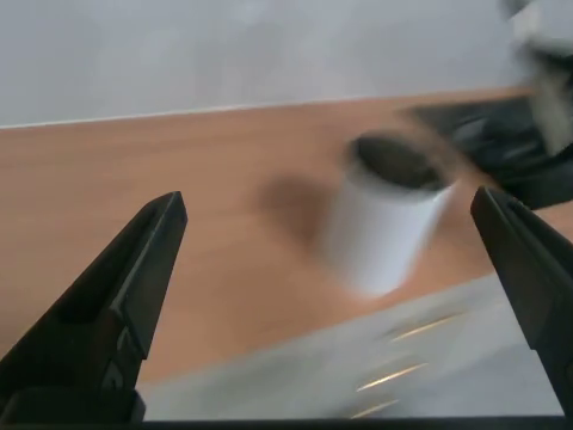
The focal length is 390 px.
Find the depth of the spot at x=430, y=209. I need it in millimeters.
About 464 millimeters.

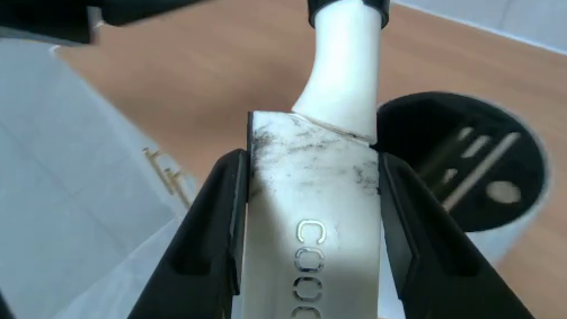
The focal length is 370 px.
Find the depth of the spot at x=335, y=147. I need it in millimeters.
About 125 millimeters.

